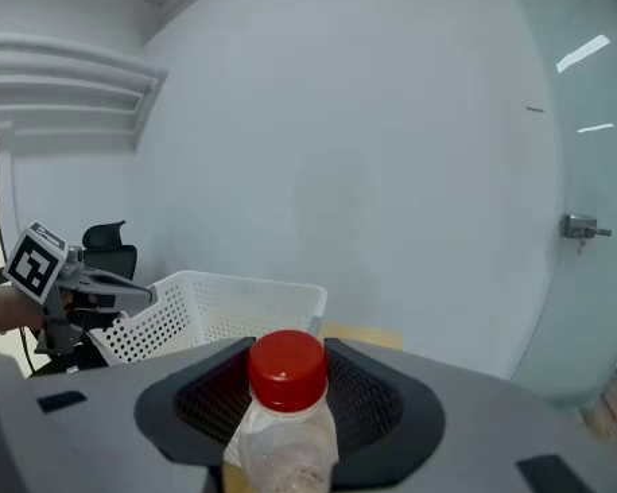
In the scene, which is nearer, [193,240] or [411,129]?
[411,129]

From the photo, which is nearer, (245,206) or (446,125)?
(446,125)

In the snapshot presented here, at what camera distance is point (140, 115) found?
1.10m

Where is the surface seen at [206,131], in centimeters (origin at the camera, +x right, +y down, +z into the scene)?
(-54.0, -61.8, 92.3)

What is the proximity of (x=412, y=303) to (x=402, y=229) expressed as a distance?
1.033 ft

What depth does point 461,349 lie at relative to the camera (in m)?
0.76

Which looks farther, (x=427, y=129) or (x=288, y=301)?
(x=427, y=129)

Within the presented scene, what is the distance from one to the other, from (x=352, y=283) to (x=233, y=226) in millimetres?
649

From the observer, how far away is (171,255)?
1299 mm

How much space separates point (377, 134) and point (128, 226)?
5.892 feet

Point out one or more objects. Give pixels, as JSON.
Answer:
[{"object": "bottle", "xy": [287, 457]}]

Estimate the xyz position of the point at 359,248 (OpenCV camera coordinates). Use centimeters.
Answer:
(20.3, 0.9, 81.4)

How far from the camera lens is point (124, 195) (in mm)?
1206

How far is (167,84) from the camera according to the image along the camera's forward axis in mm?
937

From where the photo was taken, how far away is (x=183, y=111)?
945 mm

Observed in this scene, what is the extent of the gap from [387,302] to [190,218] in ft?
3.82

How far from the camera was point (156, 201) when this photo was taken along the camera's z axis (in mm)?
1218

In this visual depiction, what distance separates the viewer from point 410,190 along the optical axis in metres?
0.69
